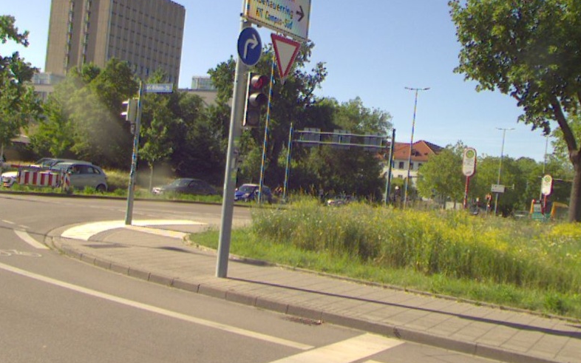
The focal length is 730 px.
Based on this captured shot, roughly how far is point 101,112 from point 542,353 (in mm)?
61994

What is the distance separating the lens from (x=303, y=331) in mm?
8636

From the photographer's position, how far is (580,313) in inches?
437

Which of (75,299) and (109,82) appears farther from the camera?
(109,82)

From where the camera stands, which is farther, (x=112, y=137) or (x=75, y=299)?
(x=112, y=137)

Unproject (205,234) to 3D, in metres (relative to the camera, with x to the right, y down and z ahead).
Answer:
(-1.97, 1.19, 16.64)

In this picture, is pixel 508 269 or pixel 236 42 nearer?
pixel 236 42

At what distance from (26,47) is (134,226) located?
135ft

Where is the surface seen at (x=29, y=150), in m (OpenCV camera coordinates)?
(-26.09, -3.01, 71.49)

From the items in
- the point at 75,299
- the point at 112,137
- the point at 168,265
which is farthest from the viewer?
the point at 112,137

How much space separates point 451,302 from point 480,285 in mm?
1706

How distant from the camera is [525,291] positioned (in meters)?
12.4

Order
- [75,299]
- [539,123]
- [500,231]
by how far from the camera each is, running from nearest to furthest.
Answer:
[75,299]
[500,231]
[539,123]

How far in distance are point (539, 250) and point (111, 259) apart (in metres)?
8.71

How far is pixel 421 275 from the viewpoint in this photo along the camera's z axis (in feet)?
43.5

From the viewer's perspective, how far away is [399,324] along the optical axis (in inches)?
370

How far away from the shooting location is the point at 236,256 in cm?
1405

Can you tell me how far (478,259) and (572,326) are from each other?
9.39ft

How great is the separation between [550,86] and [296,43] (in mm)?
15232

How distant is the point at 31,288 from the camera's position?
9170 millimetres

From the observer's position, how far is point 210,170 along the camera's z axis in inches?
3078

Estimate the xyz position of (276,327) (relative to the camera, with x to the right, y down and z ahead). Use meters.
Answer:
(-0.18, 1.67, 8.65)

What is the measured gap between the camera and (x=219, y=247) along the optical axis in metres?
14.8
